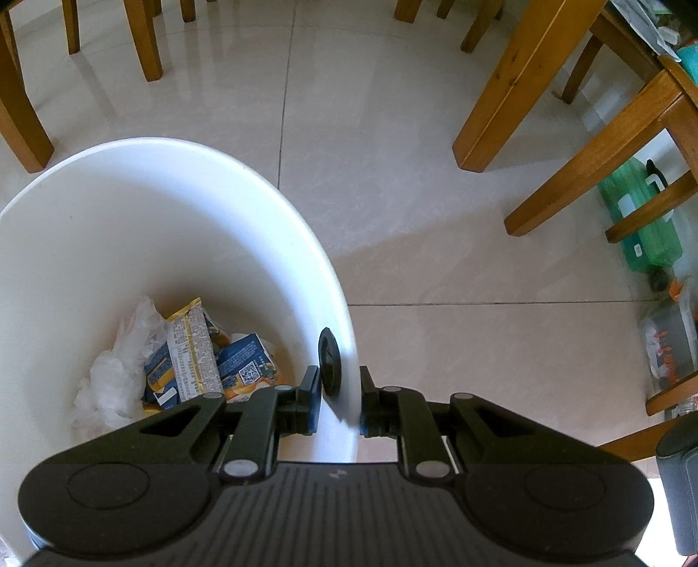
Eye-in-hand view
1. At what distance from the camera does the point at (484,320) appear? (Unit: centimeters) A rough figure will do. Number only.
46
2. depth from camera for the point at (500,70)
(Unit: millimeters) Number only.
356
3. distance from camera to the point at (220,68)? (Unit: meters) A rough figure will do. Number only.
0.53
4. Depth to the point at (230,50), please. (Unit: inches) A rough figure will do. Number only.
22
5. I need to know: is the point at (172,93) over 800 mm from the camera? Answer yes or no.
no
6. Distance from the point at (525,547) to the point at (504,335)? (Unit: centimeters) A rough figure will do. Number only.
47
